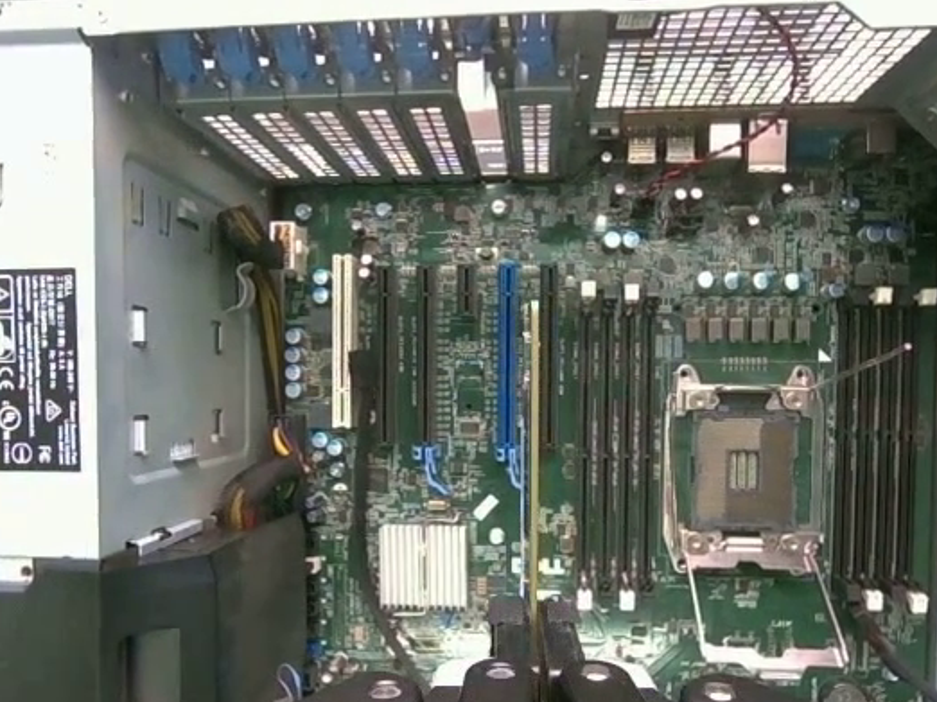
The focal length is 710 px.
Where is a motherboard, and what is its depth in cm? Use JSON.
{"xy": [652, 412], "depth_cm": 35.0}
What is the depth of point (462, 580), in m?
0.355
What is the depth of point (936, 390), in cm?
34.0
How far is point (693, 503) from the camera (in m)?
0.349
